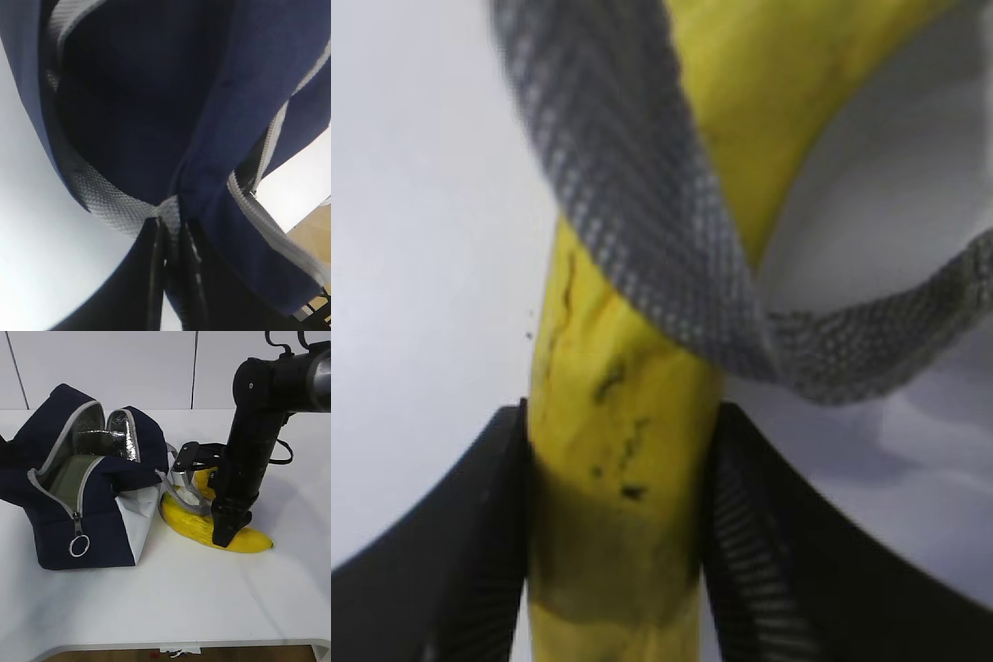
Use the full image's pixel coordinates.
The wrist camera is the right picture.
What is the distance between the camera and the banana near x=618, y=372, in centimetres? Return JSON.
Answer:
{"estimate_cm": 9.1}
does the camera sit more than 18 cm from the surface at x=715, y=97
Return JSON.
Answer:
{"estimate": false}
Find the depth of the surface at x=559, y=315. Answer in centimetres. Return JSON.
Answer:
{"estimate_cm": 9.3}
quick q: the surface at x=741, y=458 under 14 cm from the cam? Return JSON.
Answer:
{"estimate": true}
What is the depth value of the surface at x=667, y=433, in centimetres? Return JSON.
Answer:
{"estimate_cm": 9.6}
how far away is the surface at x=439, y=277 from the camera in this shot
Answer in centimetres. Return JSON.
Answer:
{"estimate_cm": 14.0}
